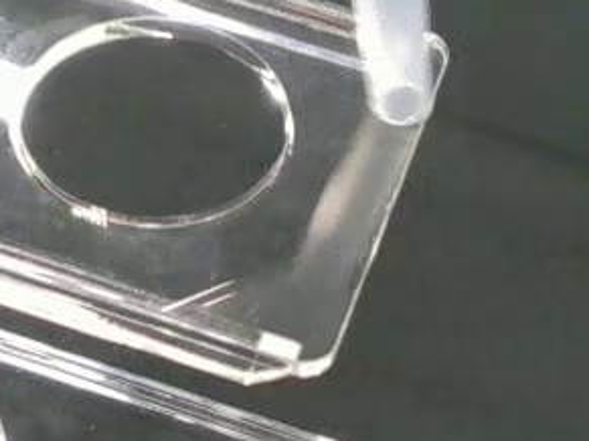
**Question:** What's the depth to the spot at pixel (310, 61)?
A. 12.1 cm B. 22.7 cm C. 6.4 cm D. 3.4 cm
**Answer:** B

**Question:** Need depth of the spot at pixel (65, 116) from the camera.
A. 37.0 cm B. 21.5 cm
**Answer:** B

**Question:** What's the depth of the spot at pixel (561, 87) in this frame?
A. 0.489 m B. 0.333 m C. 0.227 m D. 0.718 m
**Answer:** A

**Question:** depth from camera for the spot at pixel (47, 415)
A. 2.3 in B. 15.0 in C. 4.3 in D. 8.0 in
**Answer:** B

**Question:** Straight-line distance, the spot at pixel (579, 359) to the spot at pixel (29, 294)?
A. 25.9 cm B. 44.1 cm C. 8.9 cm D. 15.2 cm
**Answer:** A

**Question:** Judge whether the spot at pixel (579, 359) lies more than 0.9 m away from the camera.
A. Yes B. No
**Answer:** B

